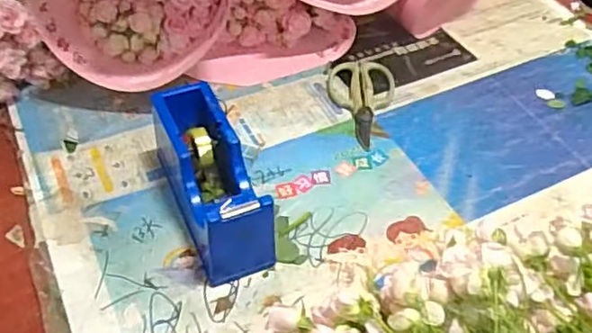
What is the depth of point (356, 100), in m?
0.82
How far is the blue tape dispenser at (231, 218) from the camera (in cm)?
65.6
